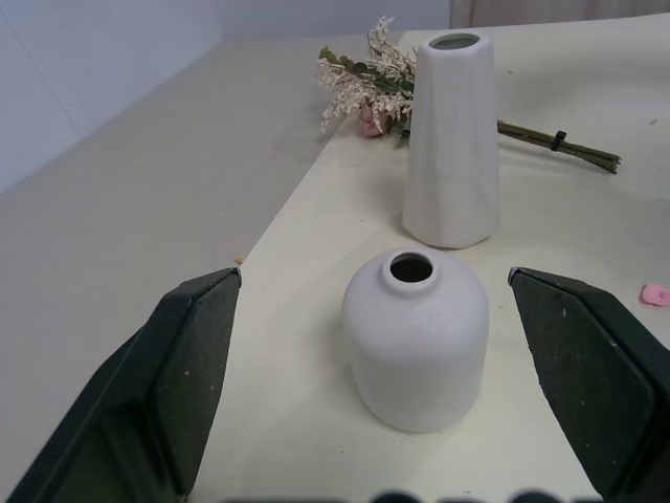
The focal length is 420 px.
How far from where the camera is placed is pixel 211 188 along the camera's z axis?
0.445 m

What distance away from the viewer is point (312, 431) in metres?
0.236

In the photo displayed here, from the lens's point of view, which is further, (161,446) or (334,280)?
(334,280)

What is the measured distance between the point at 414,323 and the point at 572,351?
0.098 metres

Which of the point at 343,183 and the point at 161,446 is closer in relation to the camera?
the point at 161,446

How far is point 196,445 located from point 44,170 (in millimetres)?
624

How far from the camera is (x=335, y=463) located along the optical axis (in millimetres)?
223

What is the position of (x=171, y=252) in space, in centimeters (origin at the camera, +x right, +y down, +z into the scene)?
(-15.1, -0.1, 37.8)

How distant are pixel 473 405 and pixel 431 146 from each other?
0.158 m

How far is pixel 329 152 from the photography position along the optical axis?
454 mm

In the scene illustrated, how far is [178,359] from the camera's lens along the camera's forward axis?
0.066 m

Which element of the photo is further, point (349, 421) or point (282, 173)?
point (282, 173)

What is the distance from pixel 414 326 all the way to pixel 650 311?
0.597 feet

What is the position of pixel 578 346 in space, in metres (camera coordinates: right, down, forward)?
(0.045, 0.017, 0.076)

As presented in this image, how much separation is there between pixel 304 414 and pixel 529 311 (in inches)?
7.10

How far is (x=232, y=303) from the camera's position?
0.098 metres

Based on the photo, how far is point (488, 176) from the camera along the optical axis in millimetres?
278

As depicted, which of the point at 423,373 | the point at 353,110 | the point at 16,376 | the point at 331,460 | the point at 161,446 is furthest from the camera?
the point at 353,110

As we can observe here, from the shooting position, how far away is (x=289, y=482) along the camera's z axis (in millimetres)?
220

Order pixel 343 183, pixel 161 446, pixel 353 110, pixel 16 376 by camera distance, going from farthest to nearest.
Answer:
pixel 353 110 → pixel 343 183 → pixel 16 376 → pixel 161 446

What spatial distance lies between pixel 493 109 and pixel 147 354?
0.254 m

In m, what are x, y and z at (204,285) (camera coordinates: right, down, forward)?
(-0.027, 0.007, 0.084)

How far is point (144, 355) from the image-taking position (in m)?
0.064
